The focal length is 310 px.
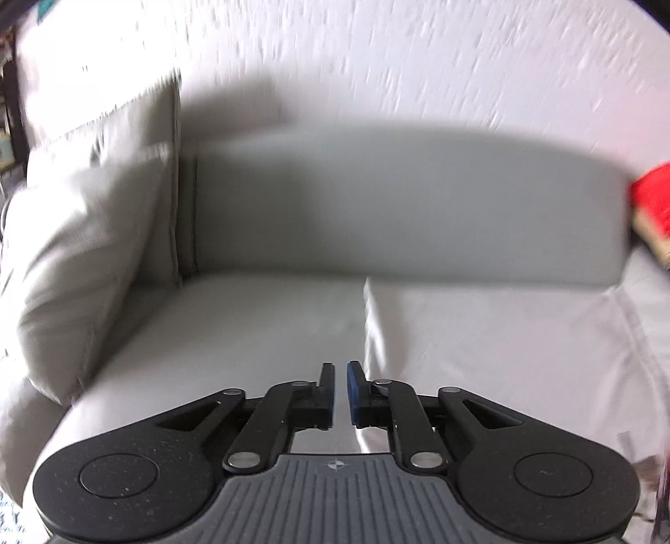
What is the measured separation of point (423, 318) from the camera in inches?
16.50

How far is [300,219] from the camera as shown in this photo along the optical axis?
1.944 feet

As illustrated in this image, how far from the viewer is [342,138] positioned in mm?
533

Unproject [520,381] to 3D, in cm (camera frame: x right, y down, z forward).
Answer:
(21.7, 10.2, 30.7)

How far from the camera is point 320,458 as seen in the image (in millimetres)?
60

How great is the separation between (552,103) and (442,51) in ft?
0.868

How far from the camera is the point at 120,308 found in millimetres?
517

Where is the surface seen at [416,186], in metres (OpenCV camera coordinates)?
(0.145, -0.195, 0.517)

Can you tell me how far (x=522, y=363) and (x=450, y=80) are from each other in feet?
1.846

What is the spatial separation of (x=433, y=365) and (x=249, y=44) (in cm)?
78.2

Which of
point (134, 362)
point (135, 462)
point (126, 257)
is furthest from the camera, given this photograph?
point (126, 257)

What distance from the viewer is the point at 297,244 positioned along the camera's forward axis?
23.83 inches

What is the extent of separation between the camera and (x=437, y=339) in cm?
38.4

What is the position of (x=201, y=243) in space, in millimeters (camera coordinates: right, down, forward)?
(-317, -121, 672)

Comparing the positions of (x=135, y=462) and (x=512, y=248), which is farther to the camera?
(x=512, y=248)

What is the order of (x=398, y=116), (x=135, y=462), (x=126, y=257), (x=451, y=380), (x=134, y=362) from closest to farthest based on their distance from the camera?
1. (x=135, y=462)
2. (x=451, y=380)
3. (x=134, y=362)
4. (x=126, y=257)
5. (x=398, y=116)

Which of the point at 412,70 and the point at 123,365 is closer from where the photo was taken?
the point at 123,365

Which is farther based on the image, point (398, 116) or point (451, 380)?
point (398, 116)

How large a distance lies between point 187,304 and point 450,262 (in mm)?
482

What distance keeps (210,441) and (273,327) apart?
1.236 ft

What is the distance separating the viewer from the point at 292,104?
0.620 meters

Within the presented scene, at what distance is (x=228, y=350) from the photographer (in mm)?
403

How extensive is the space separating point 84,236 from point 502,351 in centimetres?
67.8
